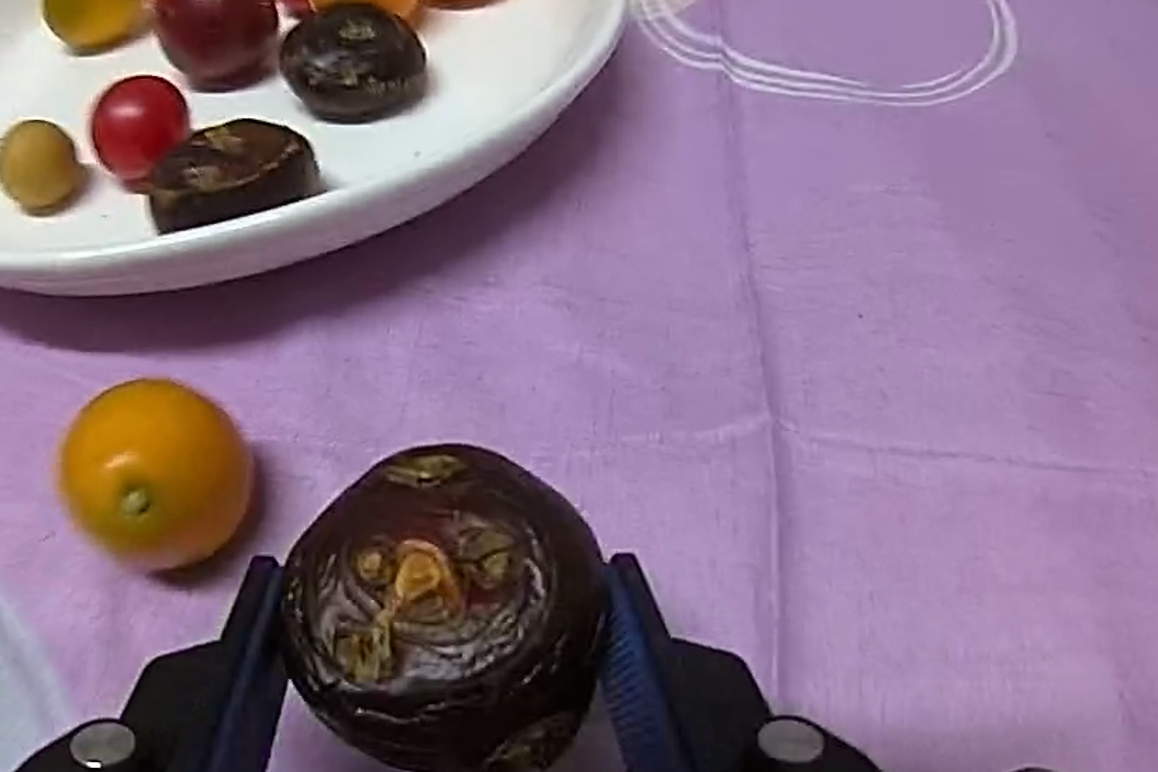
width of the dark fruit @ (x=348, y=59)? Round it. Reply in plain English.
A gripper closing on the dark fruit @ (x=348, y=59) needs an opening of about 4 cm.
how far away is the purple cloth @ (x=991, y=371) from the white plate @ (x=513, y=59)
Round it. Reply in plain English.
The real-world distance between the white plate @ (x=513, y=59) and the purple cloth @ (x=991, y=371) is approximately 17 cm.
Looking at this photo, is the purple cloth or the white plate @ (x=513, y=59) farther from where the picture was taken? Reply in plain English.
Measured from the camera, the farther of the purple cloth and the white plate @ (x=513, y=59) is the white plate.
how far away is the dark fruit @ (x=348, y=59) from the camera in this shot
Round it. Reply in plain English.
The estimated depth of the dark fruit @ (x=348, y=59) from the camera is 24 cm.
